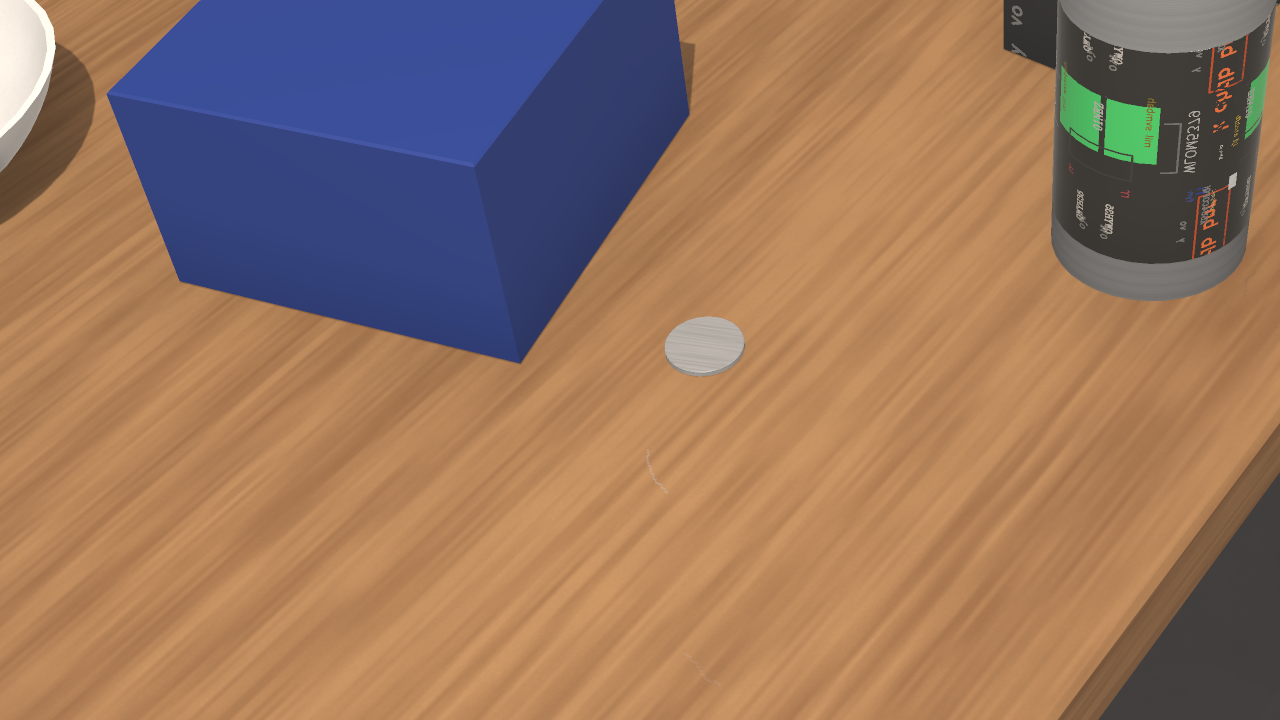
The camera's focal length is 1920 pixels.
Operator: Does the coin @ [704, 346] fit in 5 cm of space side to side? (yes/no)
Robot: yes
